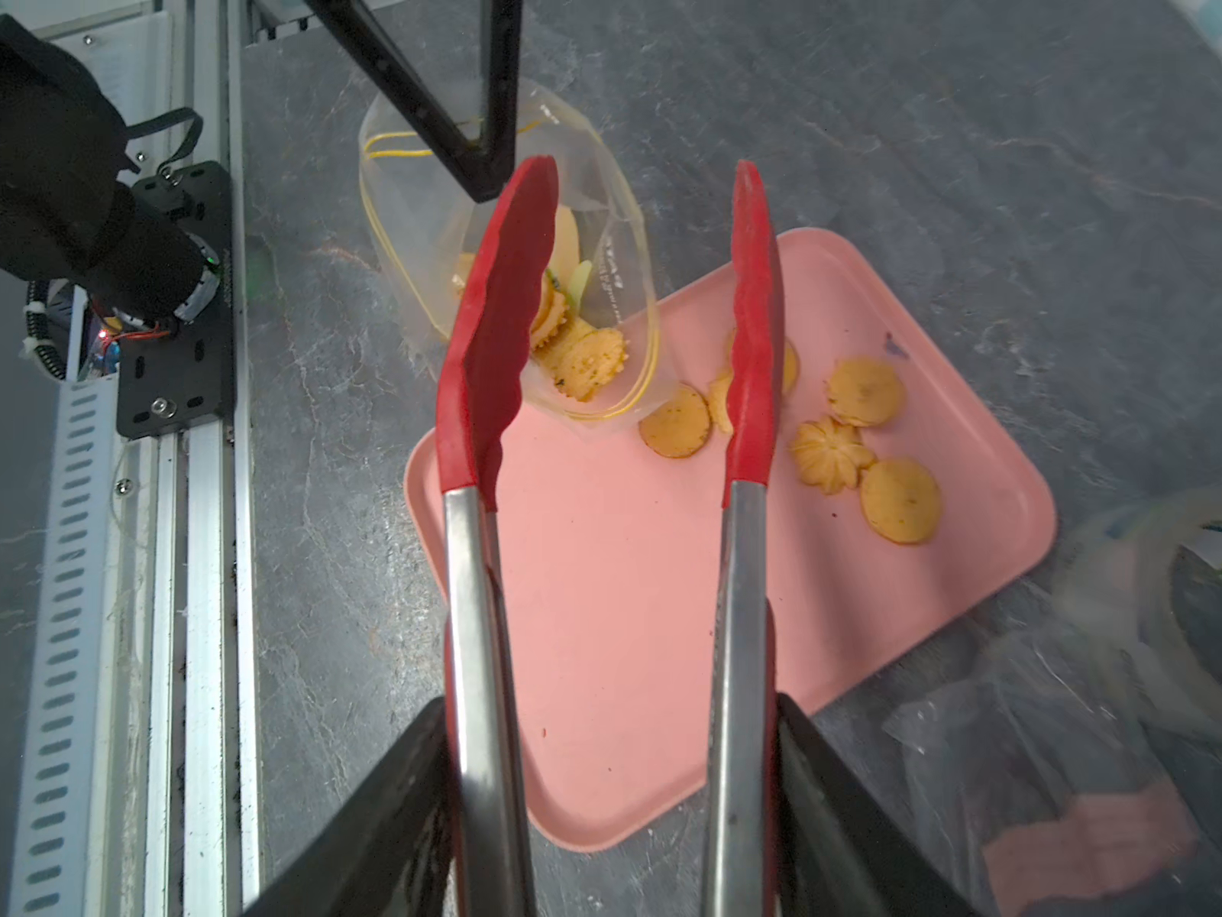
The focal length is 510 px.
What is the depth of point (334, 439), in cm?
32.0
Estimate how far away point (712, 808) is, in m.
0.07
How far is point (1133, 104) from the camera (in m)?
0.35
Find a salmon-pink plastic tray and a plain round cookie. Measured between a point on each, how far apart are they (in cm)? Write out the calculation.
Salmon-pink plastic tray: pixel (606, 513), depth ≈ 29.0 cm
Plain round cookie: pixel (901, 504), depth ≈ 27.6 cm
Gap in the image plane ≈ 15.9 cm
Depth gap = 29.0 − 27.6 = 1.4 cm
Straight-line distance = √(gap in the image plane² + depth gap²) = √(15.9² + 1.4²) = 16.0 cm
